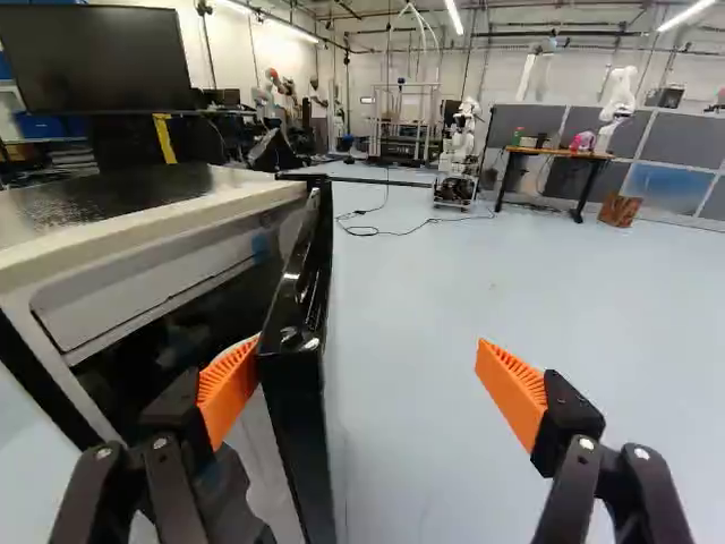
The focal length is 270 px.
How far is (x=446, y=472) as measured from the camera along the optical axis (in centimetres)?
81.5

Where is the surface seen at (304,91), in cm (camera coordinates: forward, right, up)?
(737.9, -193.0, 532.4)

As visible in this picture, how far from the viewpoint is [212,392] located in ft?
0.411

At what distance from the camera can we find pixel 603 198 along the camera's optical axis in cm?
336.2

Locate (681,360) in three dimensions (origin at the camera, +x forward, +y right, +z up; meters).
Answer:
(1.295, 1.525, -0.380)

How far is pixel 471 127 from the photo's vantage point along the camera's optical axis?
2724 millimetres

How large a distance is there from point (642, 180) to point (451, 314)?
350.4 cm

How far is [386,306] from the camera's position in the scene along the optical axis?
60.96 inches

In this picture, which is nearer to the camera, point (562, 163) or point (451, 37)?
point (562, 163)

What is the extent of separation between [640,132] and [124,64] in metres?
5.575

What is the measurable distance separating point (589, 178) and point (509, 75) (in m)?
5.320

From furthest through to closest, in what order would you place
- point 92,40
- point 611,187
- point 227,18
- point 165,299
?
1. point 227,18
2. point 611,187
3. point 92,40
4. point 165,299

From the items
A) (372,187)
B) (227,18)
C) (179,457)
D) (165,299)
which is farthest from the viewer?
(227,18)

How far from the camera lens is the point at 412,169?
228.57 inches

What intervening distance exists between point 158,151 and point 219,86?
3329 millimetres

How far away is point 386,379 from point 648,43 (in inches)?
352.41

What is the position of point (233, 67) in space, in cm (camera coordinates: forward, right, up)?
(564.2, -298.8, 462.1)

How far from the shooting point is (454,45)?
666.4cm

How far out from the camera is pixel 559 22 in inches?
225.21

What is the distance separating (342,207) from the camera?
10.893ft

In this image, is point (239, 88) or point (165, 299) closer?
point (165, 299)

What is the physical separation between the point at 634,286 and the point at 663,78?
23.523 feet

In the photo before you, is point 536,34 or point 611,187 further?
point 536,34
